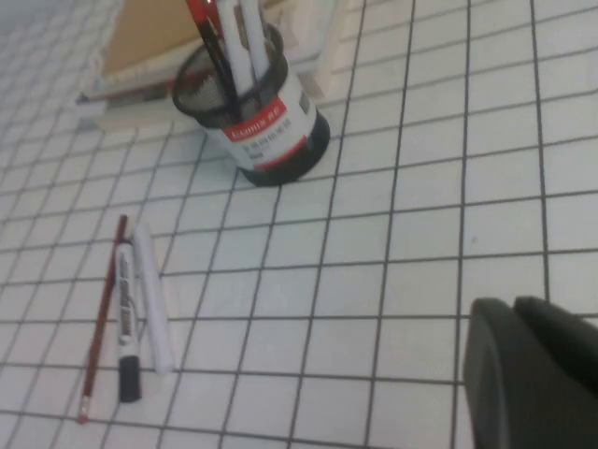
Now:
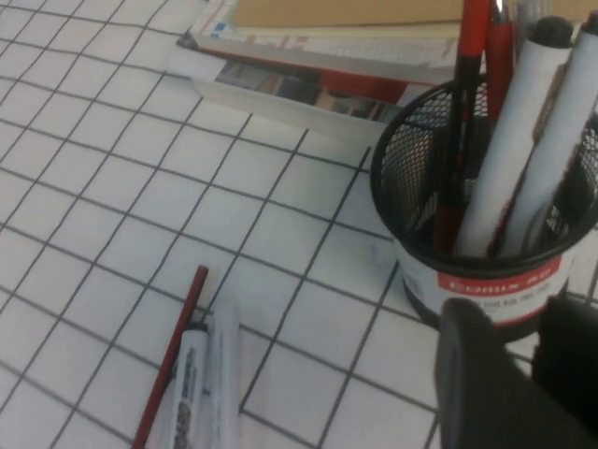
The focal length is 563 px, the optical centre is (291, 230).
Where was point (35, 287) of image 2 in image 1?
[18, 276]
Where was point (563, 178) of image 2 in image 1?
[265, 56]
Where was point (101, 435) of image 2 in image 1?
[78, 328]
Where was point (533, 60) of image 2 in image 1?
[221, 2]
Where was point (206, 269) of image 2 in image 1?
[125, 217]
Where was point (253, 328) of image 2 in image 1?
[160, 234]
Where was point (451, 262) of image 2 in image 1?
[221, 112]
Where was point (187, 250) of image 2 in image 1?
[112, 213]
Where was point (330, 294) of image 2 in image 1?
[202, 197]
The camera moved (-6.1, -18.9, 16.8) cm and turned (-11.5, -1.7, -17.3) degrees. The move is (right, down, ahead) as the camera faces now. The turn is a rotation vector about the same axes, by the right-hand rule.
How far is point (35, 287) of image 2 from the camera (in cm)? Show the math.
Match in image 1: (18, 276)
Lens distortion: small
Without the rotation = (18, 276) rotated by (11.5, 1.7, 17.3) degrees = (49, 83)
Disparity in y = 83 − 287 = -204 px
Pixels from centre = 83 − 230 = -147 px
Depth = (focal length × move down − pixels from centre × move ahead) ÷ disparity = (563 × (-18.9) − (-147) × 16.8) ÷ (-204) = (-10640.7 − (-2469.6)) ÷ (-204) = -8171.1 ÷ (-204) = 40.1 cm
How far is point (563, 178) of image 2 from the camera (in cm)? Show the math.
Match in image 1: (265, 56)
Lens distortion: small
Without the rotation = (265, 56) rotated by (11.5, 1.7, 17.3) degrees = (356, -73)
Disparity in y = -73 − 178 = -251 px
Pixels from centre = -73 − 230 = -303 px
Depth = (focal length × move down − pixels from centre × move ahead) ÷ disparity = (563 × (-18.9) − (-303) × 16.8) ÷ (-251) = (-10640.7 − (-5090.4)) ÷ (-251) = -5550.3 ÷ (-251) = 22.1 cm
